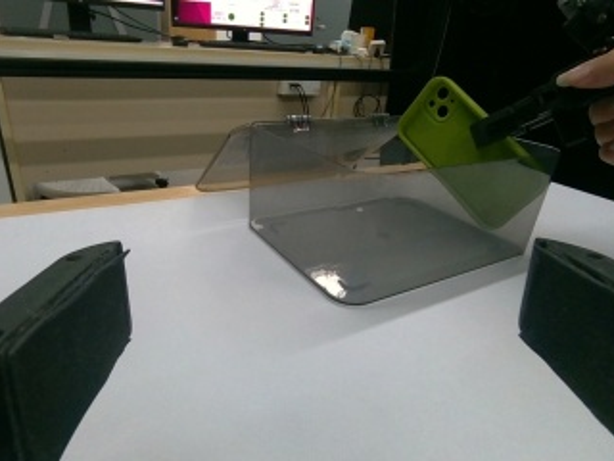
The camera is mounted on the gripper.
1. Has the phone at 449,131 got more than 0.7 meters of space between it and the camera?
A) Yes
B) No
B)
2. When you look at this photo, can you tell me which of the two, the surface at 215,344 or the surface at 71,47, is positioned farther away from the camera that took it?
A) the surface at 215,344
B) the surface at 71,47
B)
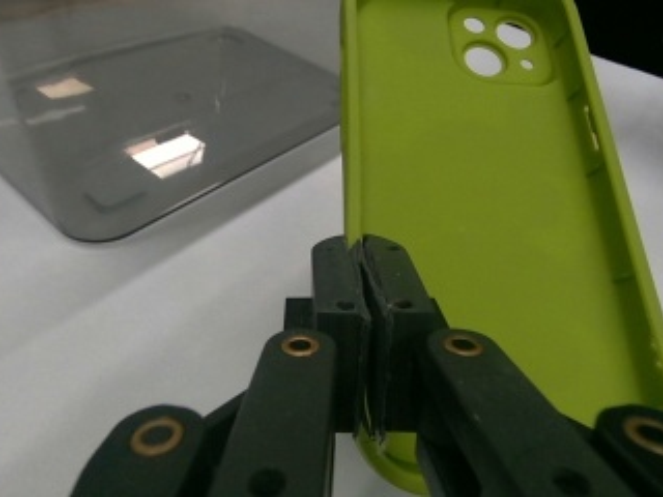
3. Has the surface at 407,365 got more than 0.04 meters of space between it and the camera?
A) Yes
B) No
A)
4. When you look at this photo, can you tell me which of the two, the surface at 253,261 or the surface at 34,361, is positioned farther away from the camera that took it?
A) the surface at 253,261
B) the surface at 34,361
A)
